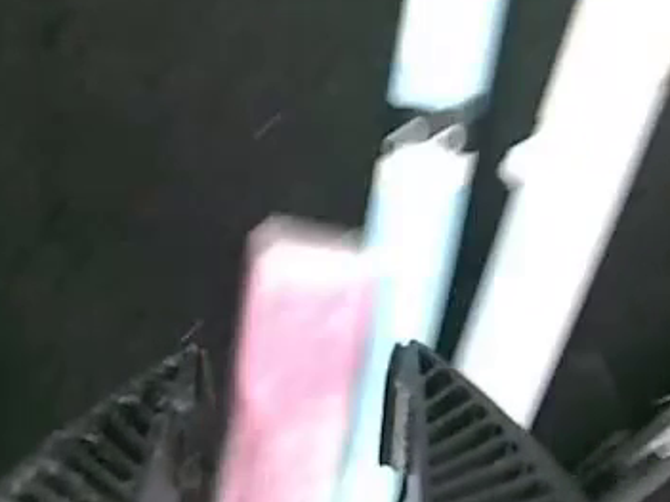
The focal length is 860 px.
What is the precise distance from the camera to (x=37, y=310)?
137 millimetres

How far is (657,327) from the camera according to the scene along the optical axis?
0.462 feet

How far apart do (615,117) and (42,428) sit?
102 millimetres

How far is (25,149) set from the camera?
13.0cm

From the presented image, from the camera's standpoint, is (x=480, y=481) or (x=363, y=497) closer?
(x=480, y=481)

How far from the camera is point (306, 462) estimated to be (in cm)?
13.5

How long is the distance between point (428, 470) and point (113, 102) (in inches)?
2.76

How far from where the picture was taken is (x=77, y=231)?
13.4 cm

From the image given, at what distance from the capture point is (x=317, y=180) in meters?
0.13

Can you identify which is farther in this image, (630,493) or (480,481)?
(630,493)

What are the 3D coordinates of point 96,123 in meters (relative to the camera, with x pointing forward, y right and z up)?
(0.129, -0.036, 0.019)

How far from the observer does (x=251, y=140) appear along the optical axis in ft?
0.43

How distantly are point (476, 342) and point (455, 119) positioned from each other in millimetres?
34

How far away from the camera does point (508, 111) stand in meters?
0.13

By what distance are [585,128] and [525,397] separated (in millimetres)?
43

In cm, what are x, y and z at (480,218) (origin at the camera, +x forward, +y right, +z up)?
(13.5, 2.2, 0.5)

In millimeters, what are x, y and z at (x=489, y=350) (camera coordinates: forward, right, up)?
(134, 23, -15)

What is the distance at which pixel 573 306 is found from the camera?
138 mm

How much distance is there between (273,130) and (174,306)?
0.03 m
